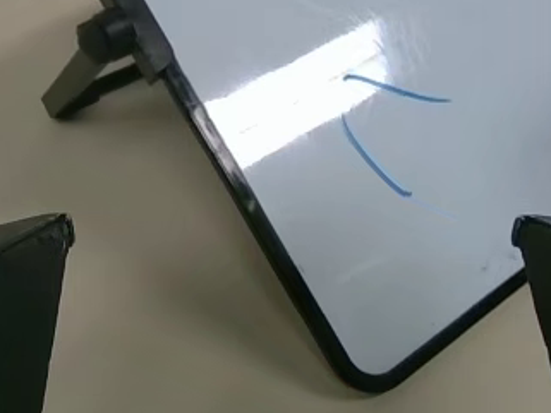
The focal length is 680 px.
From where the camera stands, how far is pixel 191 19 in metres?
0.193

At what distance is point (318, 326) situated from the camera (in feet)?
0.620

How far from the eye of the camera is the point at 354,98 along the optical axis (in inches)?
8.16

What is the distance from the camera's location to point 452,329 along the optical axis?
201mm

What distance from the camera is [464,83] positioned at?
0.732 feet

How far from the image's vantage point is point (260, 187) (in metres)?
0.190

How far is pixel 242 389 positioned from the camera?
19.4 cm

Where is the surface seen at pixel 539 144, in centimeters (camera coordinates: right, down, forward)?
(8.8, -2.1, 22.9)

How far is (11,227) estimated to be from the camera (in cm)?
9.1

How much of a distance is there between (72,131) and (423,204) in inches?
5.49

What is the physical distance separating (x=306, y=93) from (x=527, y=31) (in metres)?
0.091

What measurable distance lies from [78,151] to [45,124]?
0.075ft

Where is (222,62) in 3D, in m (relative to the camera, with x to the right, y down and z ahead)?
(-0.015, -0.042, 0.194)

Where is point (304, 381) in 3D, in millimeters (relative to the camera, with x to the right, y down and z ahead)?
(8, 50, 197)

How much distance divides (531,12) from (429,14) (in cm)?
4.3

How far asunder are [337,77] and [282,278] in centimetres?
6.4

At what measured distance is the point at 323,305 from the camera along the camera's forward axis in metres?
0.190
